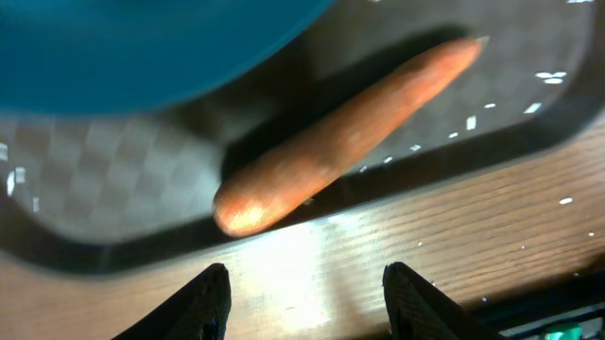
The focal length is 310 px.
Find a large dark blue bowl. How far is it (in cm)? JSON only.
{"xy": [101, 56], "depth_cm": 11.5}
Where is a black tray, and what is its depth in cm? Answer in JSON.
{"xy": [106, 212], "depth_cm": 14.3}
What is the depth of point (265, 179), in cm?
12.1
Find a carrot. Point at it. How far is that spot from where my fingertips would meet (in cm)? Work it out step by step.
Where the fingertips would meet: at (301, 279), depth ≈ 9.5 cm
Carrot: at (303, 164), depth ≈ 12.0 cm
Forward = object depth − fingertip depth = 12.0 − 9.5 = 2.5 cm
Right of the fingertips ≈ 0.1 cm
Down from the fingertips ≈ -3.6 cm
Distance = √(forward² + right² + down²) = √(2.5² + 0.1² + (-3.6)²) = 4.4 cm
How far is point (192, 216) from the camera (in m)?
0.149
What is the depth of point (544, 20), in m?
0.136
